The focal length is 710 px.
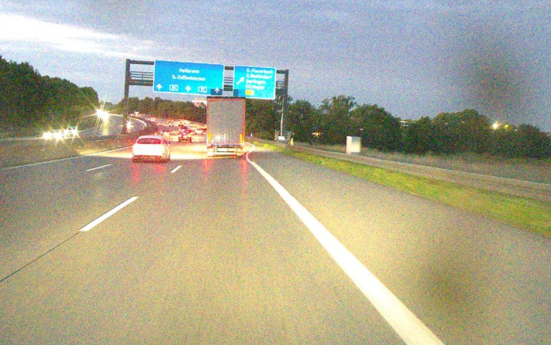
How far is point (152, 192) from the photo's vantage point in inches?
768

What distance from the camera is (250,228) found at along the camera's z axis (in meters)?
12.2

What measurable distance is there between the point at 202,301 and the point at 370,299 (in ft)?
5.32

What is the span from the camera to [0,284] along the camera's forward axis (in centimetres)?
738

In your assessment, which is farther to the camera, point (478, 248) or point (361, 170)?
point (361, 170)

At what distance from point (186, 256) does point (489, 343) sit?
186 inches

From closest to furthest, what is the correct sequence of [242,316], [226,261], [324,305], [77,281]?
[242,316] → [324,305] → [77,281] → [226,261]

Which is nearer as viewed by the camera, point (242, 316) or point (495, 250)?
point (242, 316)

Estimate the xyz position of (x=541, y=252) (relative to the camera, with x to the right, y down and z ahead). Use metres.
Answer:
(3.68, 1.04, 10.04)

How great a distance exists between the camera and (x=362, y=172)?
28734 mm

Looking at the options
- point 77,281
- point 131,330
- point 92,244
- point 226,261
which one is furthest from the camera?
point 92,244

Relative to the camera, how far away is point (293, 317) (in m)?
6.21

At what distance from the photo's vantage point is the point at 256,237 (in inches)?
432

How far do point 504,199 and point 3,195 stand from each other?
38.8ft

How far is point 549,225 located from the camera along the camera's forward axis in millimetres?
12017

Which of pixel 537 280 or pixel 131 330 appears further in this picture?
pixel 537 280

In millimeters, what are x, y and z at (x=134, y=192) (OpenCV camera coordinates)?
(-3862, 524, 19575)

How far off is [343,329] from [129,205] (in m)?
10.8

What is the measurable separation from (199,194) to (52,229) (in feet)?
24.6

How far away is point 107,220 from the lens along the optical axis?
43.1 ft

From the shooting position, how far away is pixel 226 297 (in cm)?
692

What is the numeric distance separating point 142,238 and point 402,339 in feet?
20.0

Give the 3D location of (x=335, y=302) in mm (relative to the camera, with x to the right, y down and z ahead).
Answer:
(568, 1165, 6839)
